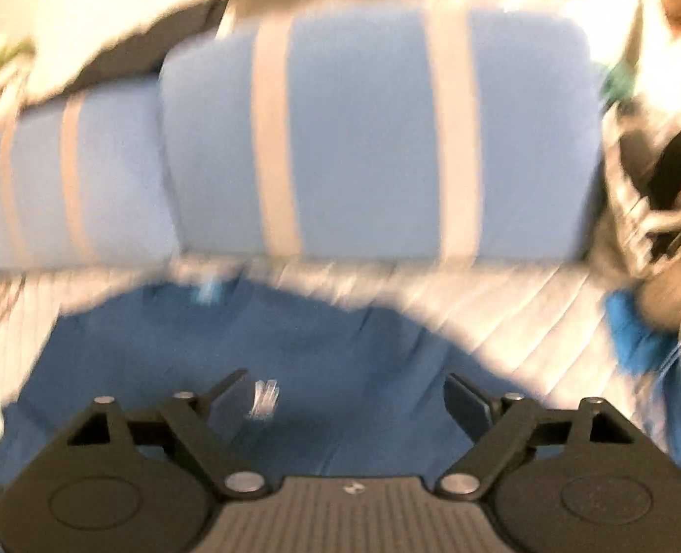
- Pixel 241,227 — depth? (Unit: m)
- 0.469 m.
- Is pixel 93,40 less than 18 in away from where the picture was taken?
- No.
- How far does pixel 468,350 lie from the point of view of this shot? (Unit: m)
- 0.318 m.
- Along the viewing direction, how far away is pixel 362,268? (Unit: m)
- 0.462 m.
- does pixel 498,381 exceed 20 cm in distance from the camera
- Yes.
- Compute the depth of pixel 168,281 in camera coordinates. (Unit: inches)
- 19.3 in.
